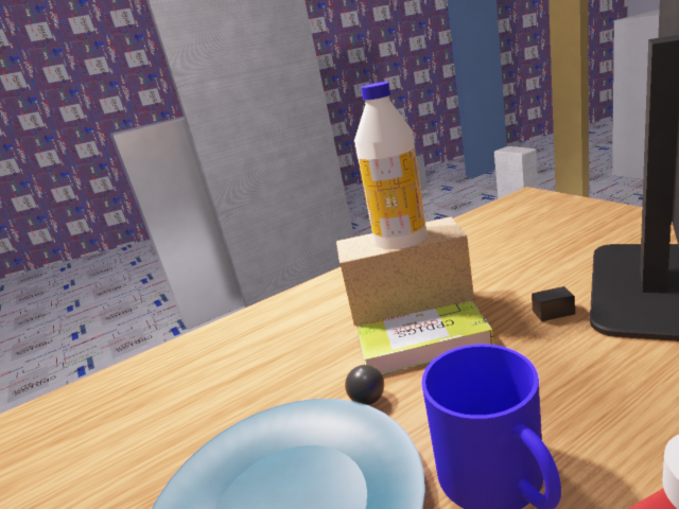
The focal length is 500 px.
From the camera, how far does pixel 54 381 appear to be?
214.8cm

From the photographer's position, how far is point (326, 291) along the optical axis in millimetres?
757

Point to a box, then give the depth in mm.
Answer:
(406, 274), 578 mm

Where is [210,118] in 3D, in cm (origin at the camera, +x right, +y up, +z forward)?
(-49.3, 52.6, 198.3)

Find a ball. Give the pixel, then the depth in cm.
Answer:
(364, 384), 48.4 cm

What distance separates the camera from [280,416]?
49.6cm

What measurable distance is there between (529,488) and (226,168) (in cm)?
188.2

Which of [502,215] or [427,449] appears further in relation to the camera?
[502,215]

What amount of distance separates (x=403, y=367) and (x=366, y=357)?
0.044 meters

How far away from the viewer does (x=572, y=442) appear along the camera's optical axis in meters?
0.405

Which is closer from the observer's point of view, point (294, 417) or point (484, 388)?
point (484, 388)

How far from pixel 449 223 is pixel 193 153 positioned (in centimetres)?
173.6

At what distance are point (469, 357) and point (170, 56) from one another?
5.932ft

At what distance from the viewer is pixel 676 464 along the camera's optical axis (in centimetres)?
16.1

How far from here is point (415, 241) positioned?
0.568 meters

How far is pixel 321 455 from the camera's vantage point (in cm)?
45.1

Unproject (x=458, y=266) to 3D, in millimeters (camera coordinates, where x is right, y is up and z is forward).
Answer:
(139, -14, 578)

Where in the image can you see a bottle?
(389, 172)

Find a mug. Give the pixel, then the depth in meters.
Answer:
(488, 443), 0.336 meters

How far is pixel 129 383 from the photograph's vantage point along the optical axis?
25.15 inches

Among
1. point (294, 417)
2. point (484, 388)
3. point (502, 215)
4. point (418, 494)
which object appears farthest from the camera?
point (502, 215)
